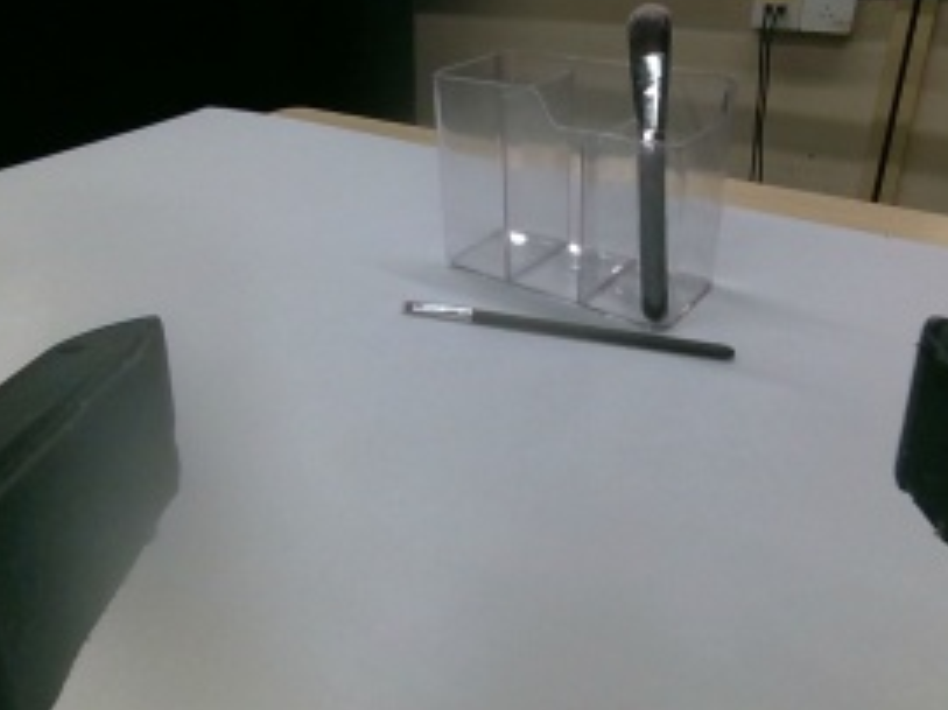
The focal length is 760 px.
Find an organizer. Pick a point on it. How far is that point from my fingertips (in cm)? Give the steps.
Where the fingertips would meet: pixel (527, 336), depth ≈ 11.2 cm
Organizer: pixel (536, 127), depth ≈ 32.7 cm
Forward = object depth - fingertip depth = 32.7 - 11.2 = 21.5 cm
Right of the fingertips ≈ 2.1 cm
Down from the fingertips ≈ -7.7 cm
Straight-line distance = √(forward² + right² + down²) = √(21.5² + 2.1² + (-7.7)²) = 22.9 cm
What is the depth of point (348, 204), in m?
0.484
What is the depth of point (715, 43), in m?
1.475
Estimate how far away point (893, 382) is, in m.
0.293
